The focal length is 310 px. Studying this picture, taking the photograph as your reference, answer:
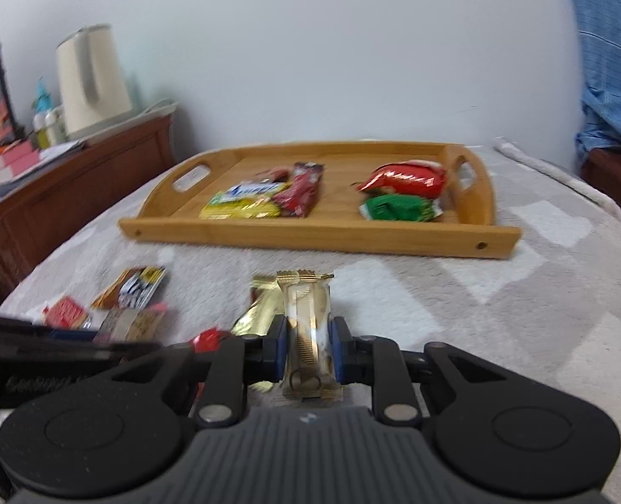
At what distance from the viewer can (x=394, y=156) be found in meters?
0.42

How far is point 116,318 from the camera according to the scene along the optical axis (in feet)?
0.58

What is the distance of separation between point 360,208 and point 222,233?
0.13 meters

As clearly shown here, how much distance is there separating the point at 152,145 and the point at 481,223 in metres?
0.68

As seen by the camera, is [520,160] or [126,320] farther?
[520,160]

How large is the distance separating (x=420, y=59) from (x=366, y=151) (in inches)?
11.41

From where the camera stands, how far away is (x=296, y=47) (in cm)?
57.6

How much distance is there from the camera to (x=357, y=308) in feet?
0.67

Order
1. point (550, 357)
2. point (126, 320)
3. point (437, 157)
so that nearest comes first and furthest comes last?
point (550, 357) < point (126, 320) < point (437, 157)

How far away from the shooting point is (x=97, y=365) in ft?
0.32

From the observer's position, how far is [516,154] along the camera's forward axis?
0.45 metres

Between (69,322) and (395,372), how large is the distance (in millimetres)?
269

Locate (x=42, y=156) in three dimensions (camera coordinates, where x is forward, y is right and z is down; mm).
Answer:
(472, -570, -200)

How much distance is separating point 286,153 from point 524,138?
20.06 inches

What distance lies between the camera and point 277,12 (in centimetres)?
53.5

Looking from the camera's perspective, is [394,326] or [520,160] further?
[520,160]

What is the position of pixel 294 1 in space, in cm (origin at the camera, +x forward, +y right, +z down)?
(51.1, -3.3, -52.3)

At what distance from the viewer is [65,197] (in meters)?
0.43

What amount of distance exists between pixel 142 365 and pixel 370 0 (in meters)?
0.69

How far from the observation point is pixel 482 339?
0.550 ft

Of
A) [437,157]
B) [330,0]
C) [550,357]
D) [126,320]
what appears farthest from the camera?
[330,0]

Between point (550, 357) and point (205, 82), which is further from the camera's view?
point (205, 82)

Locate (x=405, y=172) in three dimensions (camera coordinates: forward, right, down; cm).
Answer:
(27.2, 8.5, -7.1)
